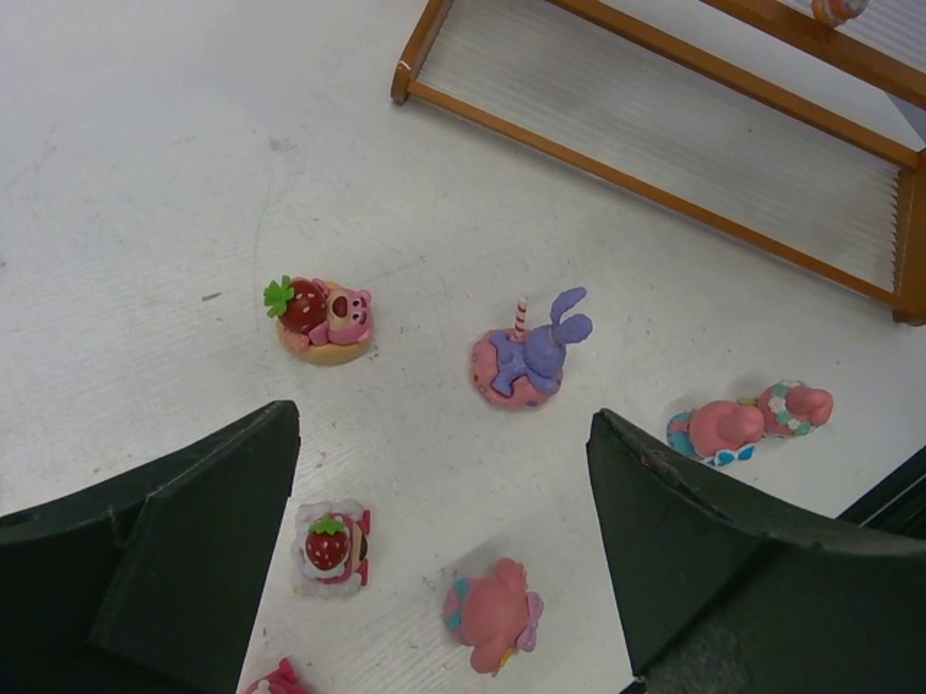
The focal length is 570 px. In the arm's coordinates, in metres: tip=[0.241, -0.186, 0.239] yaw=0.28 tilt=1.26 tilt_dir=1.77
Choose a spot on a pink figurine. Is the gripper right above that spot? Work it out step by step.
Pink figurine: pixel (494, 613)
Where the gripper would land: (368, 506)
Error right in the image: about 0.066 m
Error up in the image: about -0.059 m
Image right, in the arm's axes = (cos(yaw), sin(yaw)) = (cos(0.28), sin(0.28)) = (0.961, 0.276)
Image up, in the arm's axes = (-sin(yaw), cos(yaw)) = (-0.276, 0.961)
Move = error right * image right + error up * image up = 0.066 * (0.961, 0.276) + (-0.059) * (-0.276, 0.961) = (0.080, -0.038) m
Goal = tip + move = (0.241, -0.186) + (0.080, -0.038) = (0.321, -0.224) m
Distance to move = sqrt(0.080^2 + (-0.038)^2) = 0.089 m
Lined up (within 0.02 m)? 0.089 >= 0.02, so no
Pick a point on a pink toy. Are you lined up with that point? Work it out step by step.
Pink toy: pixel (796, 408)
Where the gripper would land: (368, 506)
Error right in the image: about 0.279 m
Error up in the image: about 0.069 m
Image right, in the arm's axes = (cos(yaw), sin(yaw)) = (cos(0.28), sin(0.28)) = (0.961, 0.276)
Image up, in the arm's axes = (-sin(yaw), cos(yaw)) = (-0.276, 0.961)
Move = error right * image right + error up * image up = 0.279 * (0.961, 0.276) + 0.069 * (-0.276, 0.961) = (0.249, 0.143) m
Goal = tip + move = (0.241, -0.186) + (0.249, 0.143) = (0.490, -0.043) m
Distance to move = sqrt(0.249^2 + 0.143^2) = 0.287 m
Lined up (within 0.02 m)? 0.287 >= 0.02, so no
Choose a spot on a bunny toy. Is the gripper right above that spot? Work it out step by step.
Bunny toy: pixel (518, 362)
Where the gripper would land: (368, 506)
Error right in the image: about 0.088 m
Error up in the image: about 0.091 m
Image right, in the arm's axes = (cos(yaw), sin(yaw)) = (cos(0.28), sin(0.28)) = (0.961, 0.276)
Image up, in the arm's axes = (-sin(yaw), cos(yaw)) = (-0.276, 0.961)
Move = error right * image right + error up * image up = 0.088 * (0.961, 0.276) + 0.091 * (-0.276, 0.961) = (0.059, 0.112) m
Goal = tip + move = (0.241, -0.186) + (0.059, 0.112) = (0.300, -0.074) m
Distance to move = sqrt(0.059^2 + 0.112^2) = 0.127 m
Lined up (within 0.02 m)? 0.127 >= 0.02, so no
